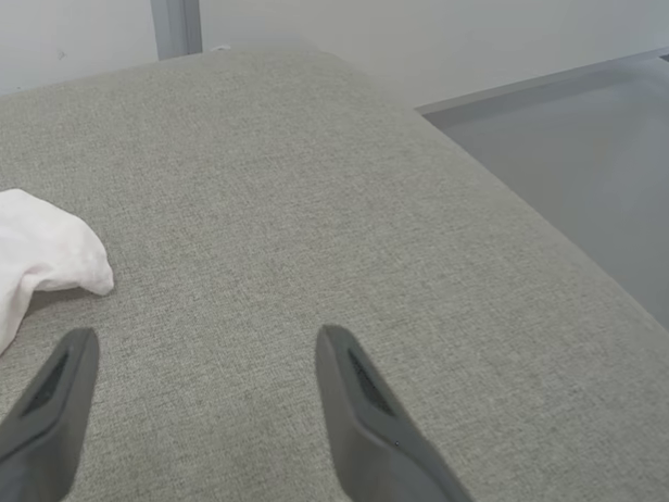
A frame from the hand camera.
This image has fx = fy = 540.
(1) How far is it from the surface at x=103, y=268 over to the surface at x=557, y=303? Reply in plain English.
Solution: Approximately 209 millimeters.
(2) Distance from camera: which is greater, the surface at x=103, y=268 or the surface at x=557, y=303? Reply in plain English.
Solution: The more distant is the surface at x=557, y=303.
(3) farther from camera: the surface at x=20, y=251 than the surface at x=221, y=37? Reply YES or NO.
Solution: NO
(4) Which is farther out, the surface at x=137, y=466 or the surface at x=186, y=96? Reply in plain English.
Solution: The surface at x=186, y=96, I'd say.
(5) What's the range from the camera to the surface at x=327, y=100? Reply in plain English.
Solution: Maybe 388 millimeters.
